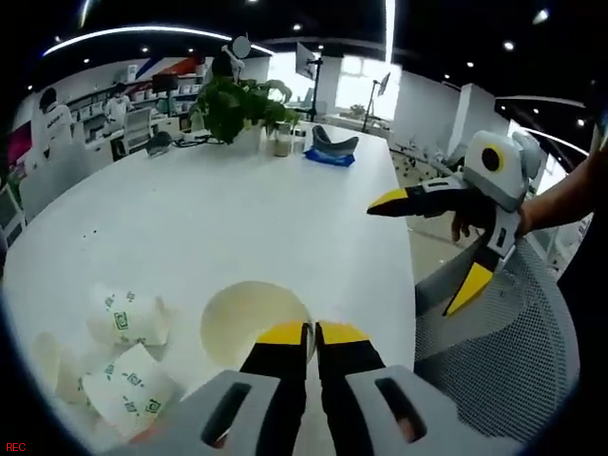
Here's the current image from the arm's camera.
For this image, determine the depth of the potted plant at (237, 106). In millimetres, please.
Around 503mm
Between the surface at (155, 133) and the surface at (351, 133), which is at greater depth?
The surface at (155, 133)
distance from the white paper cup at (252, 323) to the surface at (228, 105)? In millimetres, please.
Around 602mm
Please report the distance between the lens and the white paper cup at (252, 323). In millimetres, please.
Around 123mm
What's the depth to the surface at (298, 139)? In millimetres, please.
Around 709mm
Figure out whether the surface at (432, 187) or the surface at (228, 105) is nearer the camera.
The surface at (432, 187)
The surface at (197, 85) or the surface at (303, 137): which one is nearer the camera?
The surface at (303, 137)
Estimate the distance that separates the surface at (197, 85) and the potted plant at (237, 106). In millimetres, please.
Around 5865mm
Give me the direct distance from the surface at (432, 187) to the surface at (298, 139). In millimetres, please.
Around 621mm
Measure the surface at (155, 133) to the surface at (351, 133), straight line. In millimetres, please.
Around 2631mm
